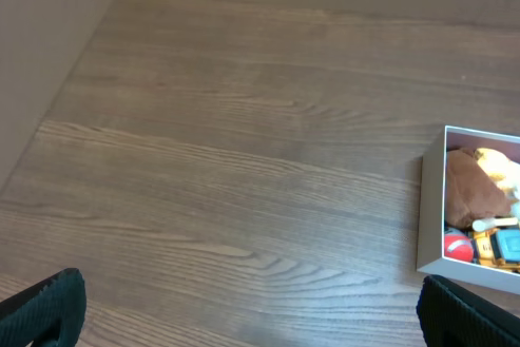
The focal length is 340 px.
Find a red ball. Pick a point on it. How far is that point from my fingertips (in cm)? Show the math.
Where the fingertips would meet: pixel (251, 287), depth ≈ 9.5 cm
Red ball: pixel (458, 248), depth ≈ 44.0 cm
Ahead = object depth - fingertip depth = 44.0 - 9.5 = 34.5 cm
Right of the fingertips ≈ 26.4 cm
Down from the fingertips ≈ 7.3 cm
Total distance = √(ahead² + right² + down²) = √(34.5² + 26.4² + 7.3²) = 44.1 cm
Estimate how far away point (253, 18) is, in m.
0.732
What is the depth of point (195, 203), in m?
0.556
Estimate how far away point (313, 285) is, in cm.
48.8
